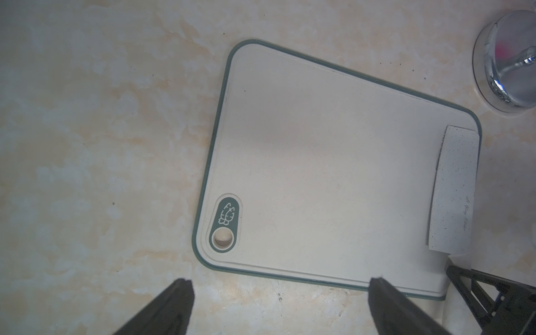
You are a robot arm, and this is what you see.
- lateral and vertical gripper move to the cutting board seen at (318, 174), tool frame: right by 6.7 cm / down by 3.3 cm
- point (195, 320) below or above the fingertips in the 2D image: below
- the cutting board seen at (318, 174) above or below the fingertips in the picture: above
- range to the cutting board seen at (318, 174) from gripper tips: 18.3 cm
